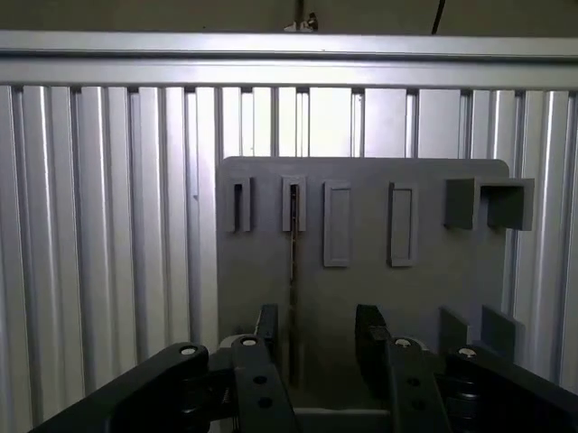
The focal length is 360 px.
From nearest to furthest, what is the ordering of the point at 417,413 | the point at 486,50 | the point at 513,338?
the point at 417,413 < the point at 513,338 < the point at 486,50

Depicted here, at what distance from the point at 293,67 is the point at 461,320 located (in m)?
0.206

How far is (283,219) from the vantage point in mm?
233

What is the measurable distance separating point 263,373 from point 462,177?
0.216m

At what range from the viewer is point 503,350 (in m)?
0.237

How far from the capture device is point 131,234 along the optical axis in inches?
10.08

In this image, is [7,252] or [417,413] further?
[7,252]

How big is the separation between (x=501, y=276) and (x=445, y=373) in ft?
0.610

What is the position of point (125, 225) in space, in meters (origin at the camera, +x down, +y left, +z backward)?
(0.004, 0.117, -0.255)

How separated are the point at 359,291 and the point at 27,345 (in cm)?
24.6

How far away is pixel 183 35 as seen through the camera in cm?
24.4

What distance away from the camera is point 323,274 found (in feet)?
0.831

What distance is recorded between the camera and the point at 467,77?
0.831 ft

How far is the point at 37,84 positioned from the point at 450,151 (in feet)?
0.969

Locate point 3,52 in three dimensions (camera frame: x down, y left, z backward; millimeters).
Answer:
(-115, 197, -243)

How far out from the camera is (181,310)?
261mm

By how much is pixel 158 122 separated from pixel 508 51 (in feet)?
0.831

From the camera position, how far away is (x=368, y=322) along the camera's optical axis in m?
0.133

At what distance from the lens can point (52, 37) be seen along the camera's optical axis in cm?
24.0

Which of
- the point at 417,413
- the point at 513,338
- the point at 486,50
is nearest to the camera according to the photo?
the point at 417,413

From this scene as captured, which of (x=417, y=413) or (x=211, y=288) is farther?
(x=211, y=288)

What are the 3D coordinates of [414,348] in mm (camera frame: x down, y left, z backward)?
(38, -37, -105)
